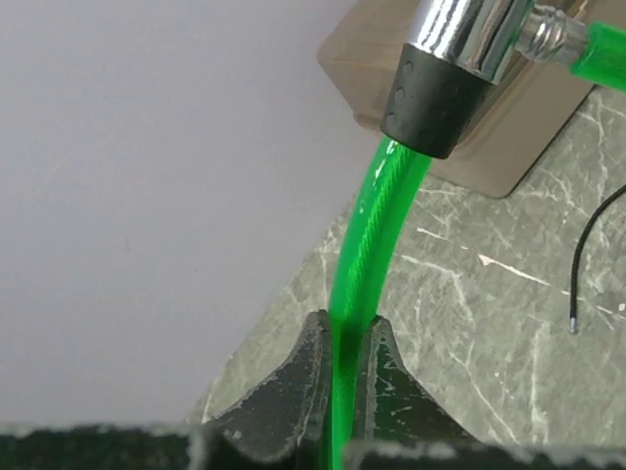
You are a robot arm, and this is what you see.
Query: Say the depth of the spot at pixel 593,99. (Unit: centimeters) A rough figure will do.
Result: 63 cm
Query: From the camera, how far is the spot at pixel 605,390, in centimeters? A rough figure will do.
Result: 44 cm
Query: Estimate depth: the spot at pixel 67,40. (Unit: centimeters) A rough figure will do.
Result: 64 cm
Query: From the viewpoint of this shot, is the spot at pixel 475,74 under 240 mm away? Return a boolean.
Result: true
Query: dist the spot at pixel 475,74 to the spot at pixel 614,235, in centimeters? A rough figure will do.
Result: 48 cm
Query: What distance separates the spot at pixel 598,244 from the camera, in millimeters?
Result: 525 mm
